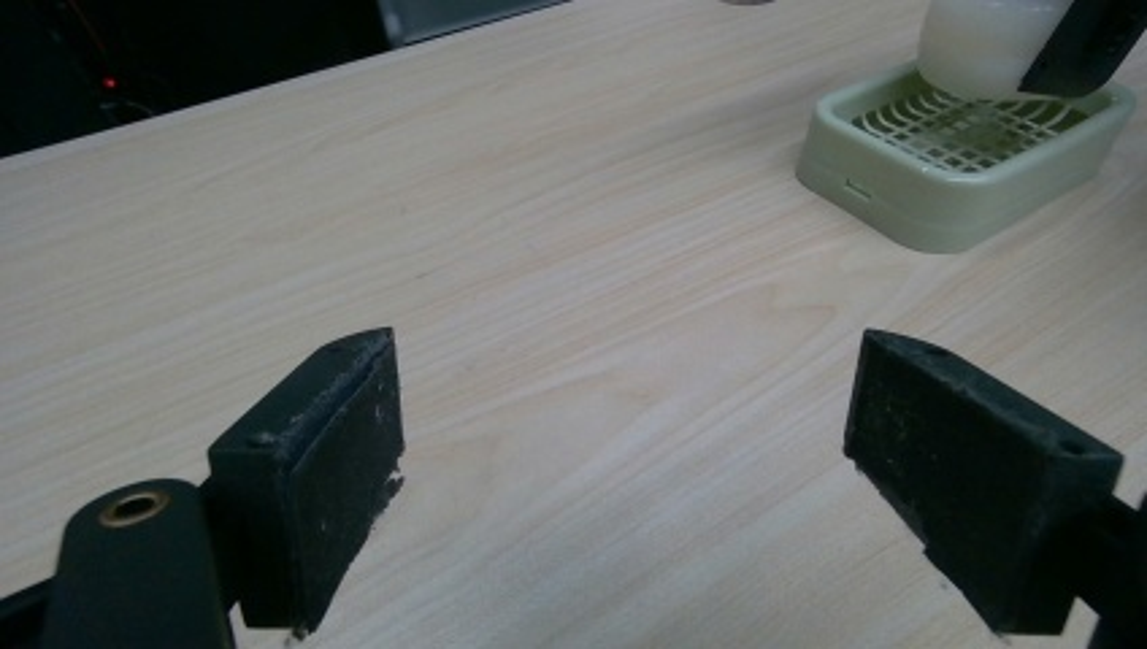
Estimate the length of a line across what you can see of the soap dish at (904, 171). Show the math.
Physical size ≈ 12.6 cm
Edge pixels: (804, 147), (1095, 174)
Apparent size = √((1095 - 804)² + (174 - 147)²) = 292 px
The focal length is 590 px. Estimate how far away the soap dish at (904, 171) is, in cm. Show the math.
Depth = focal length · physical size / apparent size = 590 · 12.6 / 292 = 25.5 cm
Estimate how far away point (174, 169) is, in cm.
33.4
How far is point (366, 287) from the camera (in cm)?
25.2
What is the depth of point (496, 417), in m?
0.20
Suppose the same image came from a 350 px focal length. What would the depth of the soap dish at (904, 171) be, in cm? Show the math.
Depth = focal length · physical size / apparent size = 350 · 12.6 / 292 = 15.1 cm
